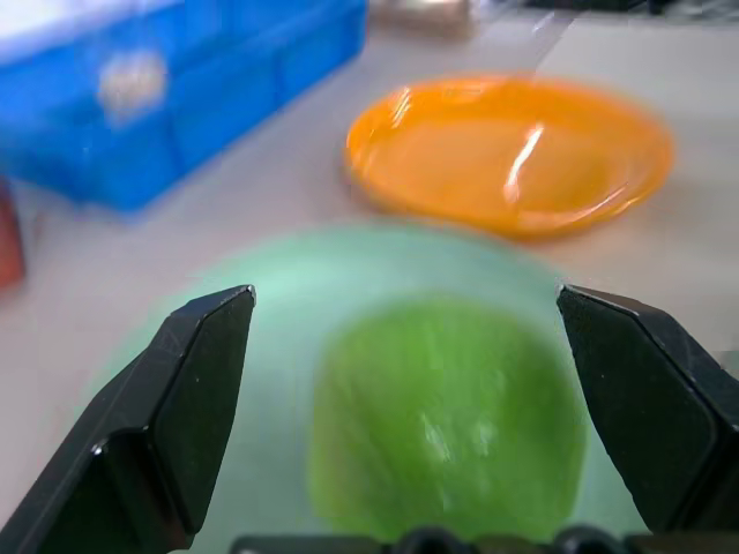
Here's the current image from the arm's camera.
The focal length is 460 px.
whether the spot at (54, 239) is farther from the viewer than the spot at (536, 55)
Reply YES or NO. NO
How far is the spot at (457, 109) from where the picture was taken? approximately 35.4 cm
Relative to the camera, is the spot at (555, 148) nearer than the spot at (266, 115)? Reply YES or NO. YES
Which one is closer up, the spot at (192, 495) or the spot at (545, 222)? the spot at (192, 495)
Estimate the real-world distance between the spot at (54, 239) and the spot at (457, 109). approximately 29.7 cm
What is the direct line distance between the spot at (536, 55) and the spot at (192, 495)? approximately 52.3 cm
